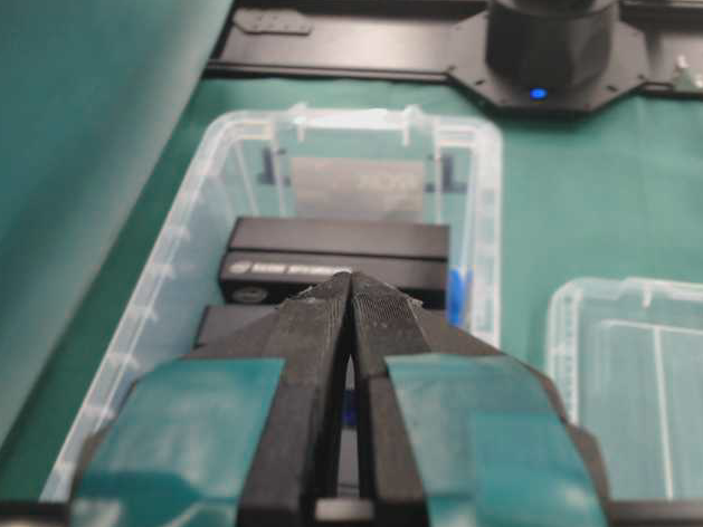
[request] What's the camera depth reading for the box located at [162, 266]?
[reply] ~38.5 cm
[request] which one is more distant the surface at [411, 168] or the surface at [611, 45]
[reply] the surface at [611, 45]
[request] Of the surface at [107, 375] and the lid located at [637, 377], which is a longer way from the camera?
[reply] the lid located at [637, 377]
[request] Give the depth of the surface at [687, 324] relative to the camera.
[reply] ~52.0 cm
